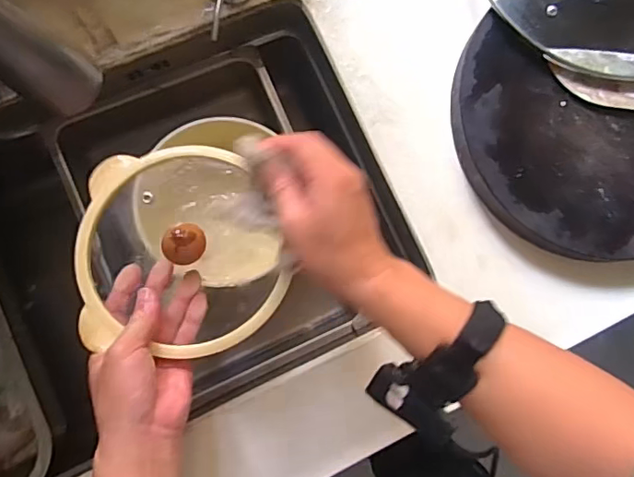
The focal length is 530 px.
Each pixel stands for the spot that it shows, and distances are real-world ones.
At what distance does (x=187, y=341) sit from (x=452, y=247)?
275mm

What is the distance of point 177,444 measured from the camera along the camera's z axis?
427 millimetres

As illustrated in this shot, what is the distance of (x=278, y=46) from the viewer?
27.09 inches

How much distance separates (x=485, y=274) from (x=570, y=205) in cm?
11.2

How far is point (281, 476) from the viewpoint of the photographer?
51.6 cm

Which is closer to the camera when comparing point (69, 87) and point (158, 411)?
point (69, 87)

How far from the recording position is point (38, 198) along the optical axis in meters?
0.710

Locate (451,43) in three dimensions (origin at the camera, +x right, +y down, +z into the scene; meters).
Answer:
(0.150, -0.216, 0.566)

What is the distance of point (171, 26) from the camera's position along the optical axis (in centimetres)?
55.7

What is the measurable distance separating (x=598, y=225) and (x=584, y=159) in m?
0.070

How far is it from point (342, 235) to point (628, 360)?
1126mm

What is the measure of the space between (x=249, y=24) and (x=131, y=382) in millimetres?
407

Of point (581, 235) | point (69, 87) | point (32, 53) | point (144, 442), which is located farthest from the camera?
point (581, 235)

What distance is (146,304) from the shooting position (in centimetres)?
46.3

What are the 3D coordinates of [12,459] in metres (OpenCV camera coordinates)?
(-0.334, 0.243, 0.630)

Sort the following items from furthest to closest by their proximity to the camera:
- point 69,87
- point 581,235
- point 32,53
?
point 581,235
point 69,87
point 32,53

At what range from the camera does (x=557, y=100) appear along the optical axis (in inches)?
20.56

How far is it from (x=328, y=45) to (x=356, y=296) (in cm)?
30.9

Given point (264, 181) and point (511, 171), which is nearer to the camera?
point (264, 181)

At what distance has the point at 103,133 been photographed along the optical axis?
0.657m

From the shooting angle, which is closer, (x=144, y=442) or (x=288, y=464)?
(x=144, y=442)

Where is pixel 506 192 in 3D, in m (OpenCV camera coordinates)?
(0.192, -0.047, 0.518)

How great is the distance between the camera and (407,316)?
371 mm
